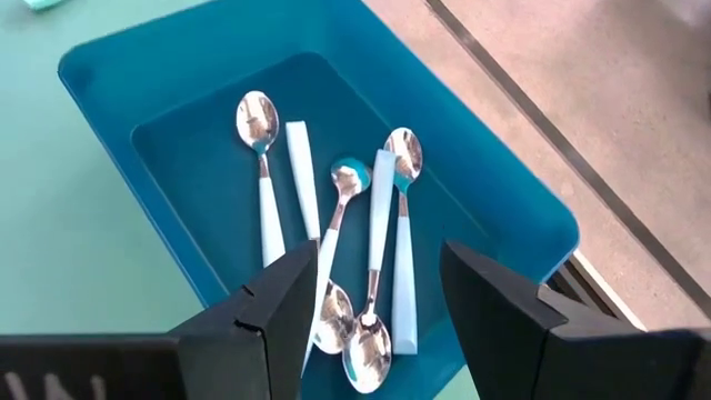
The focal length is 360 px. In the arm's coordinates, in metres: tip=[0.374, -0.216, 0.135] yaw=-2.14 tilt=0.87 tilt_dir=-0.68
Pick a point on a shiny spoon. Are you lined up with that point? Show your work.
Shiny spoon: at (258, 118)
Where the gripper would land, going straight down: (345, 326)
Gap right in the picture: about -0.067 m
Gap up in the picture: about 0.140 m
Picture right, in the arm's axes = (cos(yaw), sin(yaw)) = (cos(-2.14), sin(-2.14)) = (-0.539, -0.842)
Picture up, in the arm's axes = (-sin(yaw), cos(yaw)) = (0.842, -0.539)
Move = gap right * picture right + gap up * picture up = -0.067 * (-0.539, -0.842) + 0.140 * (0.842, -0.539) = (0.154, -0.019) m
New position = tip + move = (0.374, -0.216) + (0.154, -0.019) = (0.528, -0.235) m
Distance to move = sqrt(0.154^2 + (-0.019)^2) = 0.155 m
Lined up (within 0.02 m)? 0.155 >= 0.02, so no
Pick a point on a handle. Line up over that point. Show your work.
Handle: at (272, 239)
Where the gripper would land, going straight down: (345, 326)
Gap right in the picture: about -0.047 m
Gap up in the picture: about 0.052 m
Picture right, in the arm's axes = (cos(yaw), sin(yaw)) = (cos(-2.14), sin(-2.14)) = (-0.539, -0.842)
Picture up, in the arm's axes = (-sin(yaw), cos(yaw)) = (0.842, -0.539)
Move = gap right * picture right + gap up * picture up = -0.047 * (-0.539, -0.842) + 0.052 * (0.842, -0.539) = (0.069, 0.012) m
New position = tip + move = (0.374, -0.216) + (0.069, 0.012) = (0.443, -0.204) m
Distance to move = sqrt(0.069^2 + 0.012^2) = 0.070 m
Lined up before the move (within 0.02 m)? 0.070 >= 0.02, so no
